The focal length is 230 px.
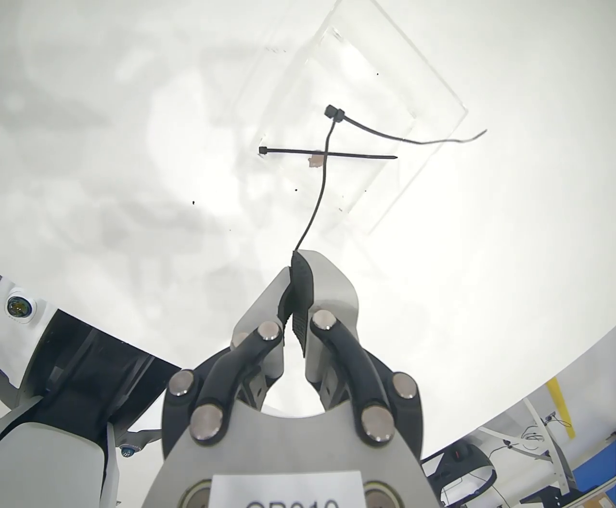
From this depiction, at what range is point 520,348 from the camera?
0.334 metres

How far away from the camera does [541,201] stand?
0.230 m

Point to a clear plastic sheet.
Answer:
[423,96]

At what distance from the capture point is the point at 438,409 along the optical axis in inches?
14.15

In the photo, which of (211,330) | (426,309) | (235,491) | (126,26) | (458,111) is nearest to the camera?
(235,491)

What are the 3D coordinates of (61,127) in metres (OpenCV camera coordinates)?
(-0.159, -0.078, 0.140)

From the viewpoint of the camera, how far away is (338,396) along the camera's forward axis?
0.074 metres

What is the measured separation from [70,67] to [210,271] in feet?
0.543

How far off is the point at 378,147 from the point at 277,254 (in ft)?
0.400

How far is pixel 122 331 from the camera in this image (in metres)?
0.212

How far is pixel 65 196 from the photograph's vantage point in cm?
15.7

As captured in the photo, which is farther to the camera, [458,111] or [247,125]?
[458,111]

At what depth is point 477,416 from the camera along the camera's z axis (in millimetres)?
402

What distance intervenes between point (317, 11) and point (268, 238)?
0.532 feet

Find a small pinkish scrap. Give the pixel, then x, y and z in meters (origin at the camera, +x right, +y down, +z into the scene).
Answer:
(315,162), at (0.010, -0.064, 0.180)

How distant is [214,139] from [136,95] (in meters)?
0.054

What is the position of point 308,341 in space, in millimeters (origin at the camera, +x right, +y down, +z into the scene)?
(2, 36, 86)

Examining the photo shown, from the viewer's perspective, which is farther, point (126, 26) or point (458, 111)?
point (458, 111)

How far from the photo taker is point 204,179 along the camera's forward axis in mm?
171
